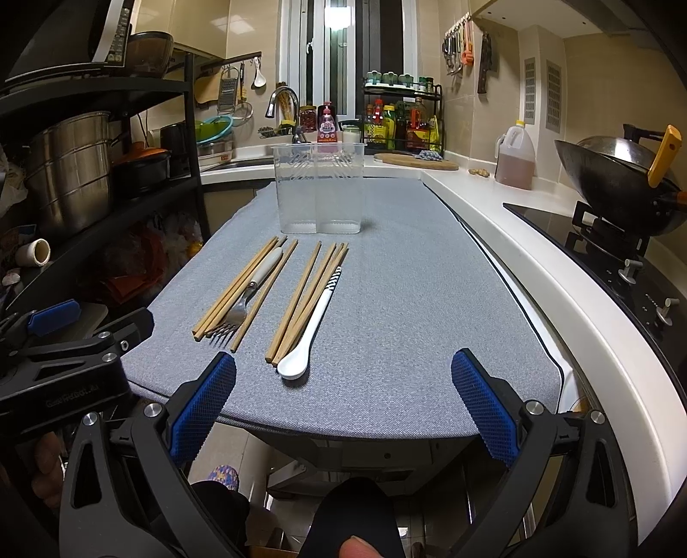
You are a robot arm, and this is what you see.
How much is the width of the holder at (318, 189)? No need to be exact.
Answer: 14 centimeters
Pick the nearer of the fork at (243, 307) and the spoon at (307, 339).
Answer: the spoon
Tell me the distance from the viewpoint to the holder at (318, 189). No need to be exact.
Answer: 42 centimeters
